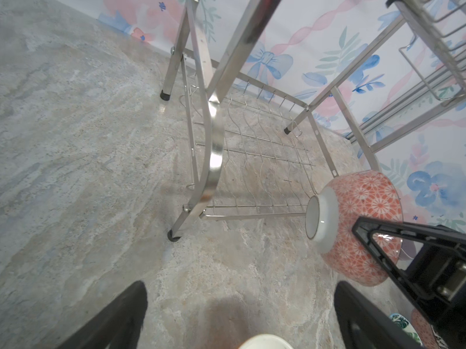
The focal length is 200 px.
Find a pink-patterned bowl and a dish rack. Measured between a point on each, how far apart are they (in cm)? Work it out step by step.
Pink-patterned bowl: pixel (358, 194), depth ≈ 18.7 cm
Dish rack: pixel (265, 165), depth ≈ 41.5 cm
Gap in the image plane ≈ 7.5 cm
Depth gap = 41.5 − 18.7 = 22.8 cm
Total distance = √(gap in the image plane² + depth gap²) = √(7.5² + 22.8²) = 24.0 cm
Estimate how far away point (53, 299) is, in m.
0.172
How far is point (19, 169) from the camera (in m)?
0.198
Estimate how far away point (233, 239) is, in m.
0.296
